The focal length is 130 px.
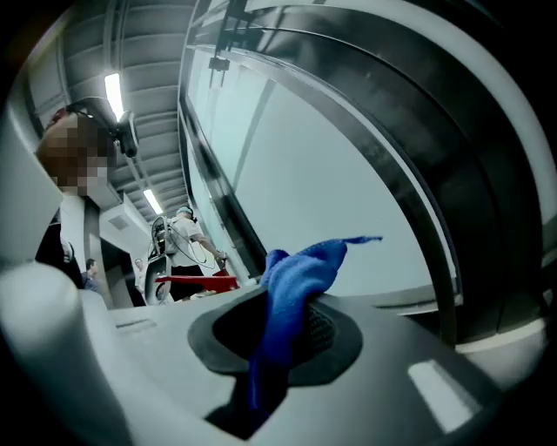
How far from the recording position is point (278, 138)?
33.8 cm

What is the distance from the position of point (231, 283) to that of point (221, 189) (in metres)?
0.77

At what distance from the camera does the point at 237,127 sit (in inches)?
18.58

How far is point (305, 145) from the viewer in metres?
0.29

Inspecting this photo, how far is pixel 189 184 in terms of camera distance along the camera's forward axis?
8.267 ft

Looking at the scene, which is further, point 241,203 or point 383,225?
point 241,203

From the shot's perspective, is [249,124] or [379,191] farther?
[249,124]

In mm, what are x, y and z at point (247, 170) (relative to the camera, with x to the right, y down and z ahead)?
(-140, -221, 521)

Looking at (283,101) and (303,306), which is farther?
(283,101)

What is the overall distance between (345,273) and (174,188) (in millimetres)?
4418

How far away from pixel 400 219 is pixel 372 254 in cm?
10.1

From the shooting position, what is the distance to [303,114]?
255 mm

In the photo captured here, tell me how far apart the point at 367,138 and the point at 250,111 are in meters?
0.45

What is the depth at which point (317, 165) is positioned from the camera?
0.28 m

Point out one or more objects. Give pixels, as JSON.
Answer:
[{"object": "cloth", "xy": [292, 283]}]

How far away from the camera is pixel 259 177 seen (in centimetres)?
47.1

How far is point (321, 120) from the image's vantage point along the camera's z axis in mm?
232

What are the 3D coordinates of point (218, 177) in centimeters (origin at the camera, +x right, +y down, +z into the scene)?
(-40.3, -29.3, 77.0)
